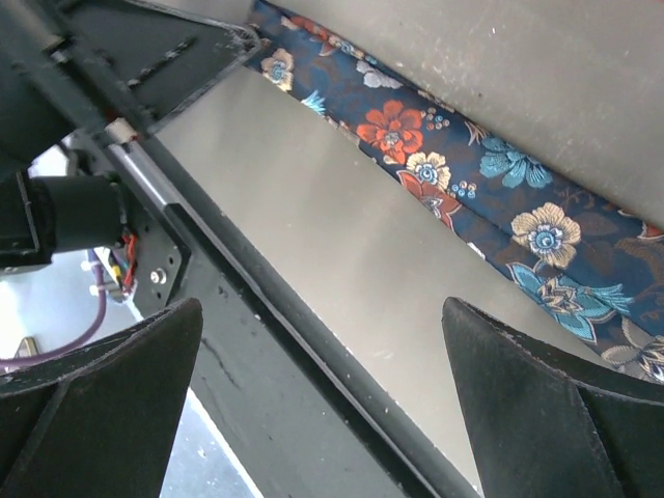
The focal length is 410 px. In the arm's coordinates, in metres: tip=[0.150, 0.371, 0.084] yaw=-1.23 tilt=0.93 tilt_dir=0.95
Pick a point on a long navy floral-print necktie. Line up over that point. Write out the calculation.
Long navy floral-print necktie: at (586, 259)
Where the gripper would land: (413, 274)
Gap right in the picture ≈ 0.076 m
Gap up in the picture ≈ 0.018 m
Picture right, in the arm's axes = (cos(yaw), sin(yaw)) = (cos(-1.23), sin(-1.23)) = (0.334, -0.942)
Picture up, in the arm's axes = (-sin(yaw), cos(yaw)) = (0.942, 0.334)
Move = gap right × picture right + gap up × picture up = 0.076 × (0.334, -0.942) + 0.018 × (0.942, 0.334) = (0.042, -0.066) m
New position = tip + move = (0.150, 0.371) + (0.042, -0.066) = (0.192, 0.305) m
Length of the move = √(0.042² + (-0.066)²) = 0.078 m
Lined up before the move (within 0.02 m)? 0.078 ≥ 0.02, so no
